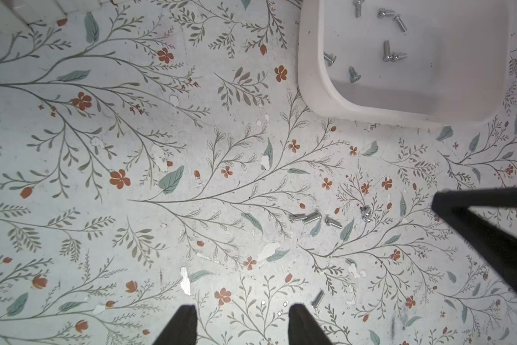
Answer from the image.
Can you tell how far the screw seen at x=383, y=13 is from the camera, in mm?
273 millimeters or so.
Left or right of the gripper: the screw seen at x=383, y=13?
I'm going with right.
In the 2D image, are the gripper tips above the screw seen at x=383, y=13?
No.
